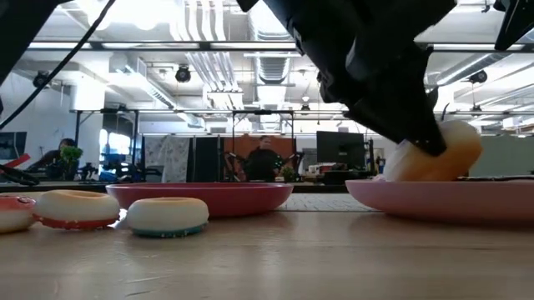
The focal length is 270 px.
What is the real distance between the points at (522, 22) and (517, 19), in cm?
0.6
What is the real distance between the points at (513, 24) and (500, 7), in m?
0.133
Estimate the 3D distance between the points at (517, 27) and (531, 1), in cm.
2.3
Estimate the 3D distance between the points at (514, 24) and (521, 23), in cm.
0.5
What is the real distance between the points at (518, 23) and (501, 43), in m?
0.047
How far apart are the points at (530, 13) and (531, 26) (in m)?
0.055
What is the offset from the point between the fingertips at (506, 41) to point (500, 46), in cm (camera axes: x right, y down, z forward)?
0.9, -0.1, 1.8
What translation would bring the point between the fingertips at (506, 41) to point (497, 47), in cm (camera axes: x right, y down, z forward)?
0.7, -0.1, 1.9
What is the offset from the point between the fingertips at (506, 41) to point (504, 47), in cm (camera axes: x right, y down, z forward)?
1.2, 0.1, 1.6
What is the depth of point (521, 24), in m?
0.271
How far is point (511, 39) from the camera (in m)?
0.310
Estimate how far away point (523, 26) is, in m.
0.270
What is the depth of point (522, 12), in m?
0.268
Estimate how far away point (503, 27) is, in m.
0.315
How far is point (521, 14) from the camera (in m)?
0.269
